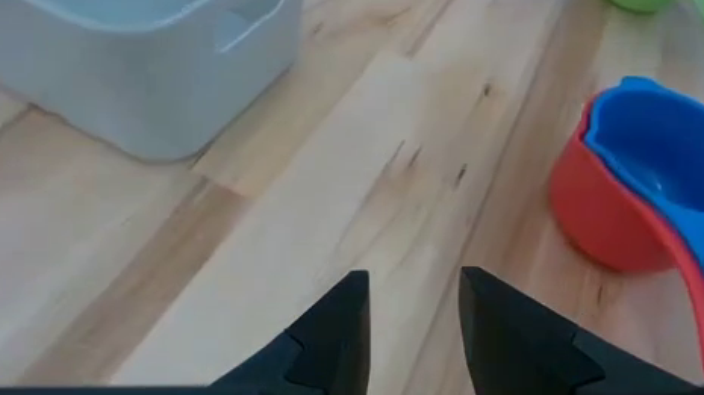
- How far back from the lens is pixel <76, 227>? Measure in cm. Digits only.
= 21.7
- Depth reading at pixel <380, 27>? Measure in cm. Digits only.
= 33.8
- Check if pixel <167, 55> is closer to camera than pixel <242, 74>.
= yep
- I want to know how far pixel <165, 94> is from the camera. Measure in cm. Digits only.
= 20.8
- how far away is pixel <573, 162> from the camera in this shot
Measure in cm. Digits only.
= 22.4
